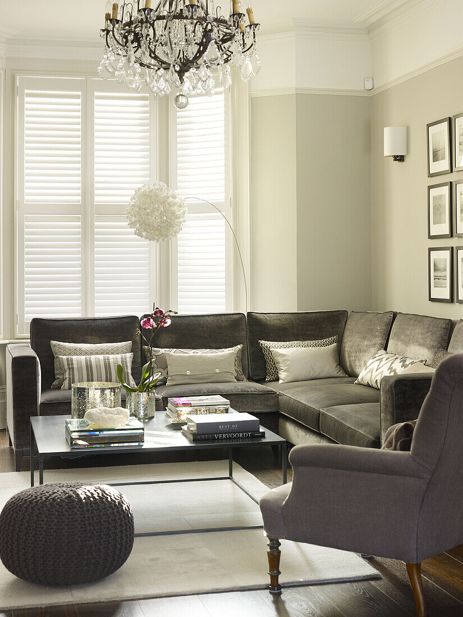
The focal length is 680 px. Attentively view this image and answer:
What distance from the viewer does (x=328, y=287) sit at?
538cm

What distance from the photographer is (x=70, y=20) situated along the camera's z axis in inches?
197

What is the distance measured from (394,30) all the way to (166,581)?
4193mm

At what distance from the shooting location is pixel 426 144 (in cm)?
463

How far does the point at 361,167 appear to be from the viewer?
212 inches

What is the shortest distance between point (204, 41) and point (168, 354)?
7.47ft

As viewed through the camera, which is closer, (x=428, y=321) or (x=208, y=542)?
(x=208, y=542)

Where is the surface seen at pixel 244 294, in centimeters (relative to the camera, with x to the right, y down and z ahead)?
(10, -12, 544)

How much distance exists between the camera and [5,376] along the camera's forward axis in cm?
518

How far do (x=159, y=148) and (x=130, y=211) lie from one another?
2.76ft

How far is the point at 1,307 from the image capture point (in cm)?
525

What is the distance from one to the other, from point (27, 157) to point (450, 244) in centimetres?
323

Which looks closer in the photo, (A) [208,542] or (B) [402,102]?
(A) [208,542]

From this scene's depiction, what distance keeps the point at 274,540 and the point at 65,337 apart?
107 inches

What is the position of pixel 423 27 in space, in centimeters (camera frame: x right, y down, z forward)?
(130, -191, 459)

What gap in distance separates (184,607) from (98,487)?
54 cm

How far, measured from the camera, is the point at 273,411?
14.4 ft

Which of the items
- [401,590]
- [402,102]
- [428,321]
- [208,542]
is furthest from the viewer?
[402,102]

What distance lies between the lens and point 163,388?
4.45 m

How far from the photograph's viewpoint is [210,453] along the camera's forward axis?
4.42 meters

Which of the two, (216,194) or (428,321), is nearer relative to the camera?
(428,321)

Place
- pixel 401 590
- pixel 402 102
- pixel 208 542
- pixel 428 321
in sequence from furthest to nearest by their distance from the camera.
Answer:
pixel 402 102 → pixel 428 321 → pixel 208 542 → pixel 401 590

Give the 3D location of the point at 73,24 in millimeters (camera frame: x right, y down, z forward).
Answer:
(-1185, -2132, 5078)
